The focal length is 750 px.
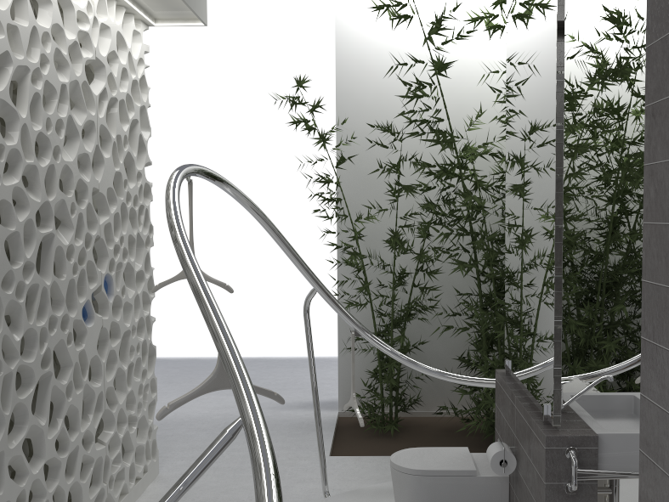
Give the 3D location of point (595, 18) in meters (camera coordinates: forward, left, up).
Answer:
(6.66, -2.33, 2.08)

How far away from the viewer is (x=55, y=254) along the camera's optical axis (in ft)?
12.5

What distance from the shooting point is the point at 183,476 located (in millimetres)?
1964

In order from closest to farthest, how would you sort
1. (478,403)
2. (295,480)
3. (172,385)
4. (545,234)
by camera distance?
(545,234) → (295,480) → (478,403) → (172,385)

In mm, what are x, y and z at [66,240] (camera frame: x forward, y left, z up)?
(3866, 1345, 51)

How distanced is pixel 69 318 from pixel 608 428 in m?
2.63

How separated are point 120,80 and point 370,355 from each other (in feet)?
11.1

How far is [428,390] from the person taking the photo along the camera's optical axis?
6905mm

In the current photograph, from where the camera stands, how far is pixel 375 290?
689 centimetres

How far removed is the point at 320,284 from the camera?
4663 mm

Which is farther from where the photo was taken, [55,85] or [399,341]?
[399,341]

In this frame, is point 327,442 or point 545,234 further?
point 327,442

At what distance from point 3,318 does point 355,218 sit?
4026 mm

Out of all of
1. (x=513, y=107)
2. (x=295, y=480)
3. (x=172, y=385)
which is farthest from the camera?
(x=172, y=385)

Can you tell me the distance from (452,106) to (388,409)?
2.84 metres

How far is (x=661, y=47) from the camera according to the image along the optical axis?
1.60 meters

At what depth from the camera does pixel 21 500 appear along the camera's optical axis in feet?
11.1

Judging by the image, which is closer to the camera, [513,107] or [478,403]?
[513,107]

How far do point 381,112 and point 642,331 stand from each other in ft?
17.4

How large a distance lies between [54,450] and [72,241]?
1034mm

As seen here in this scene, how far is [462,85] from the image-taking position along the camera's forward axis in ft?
22.2

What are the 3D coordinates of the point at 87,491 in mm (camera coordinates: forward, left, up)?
(4085, 1315, -1287)

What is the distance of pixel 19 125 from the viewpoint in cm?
337
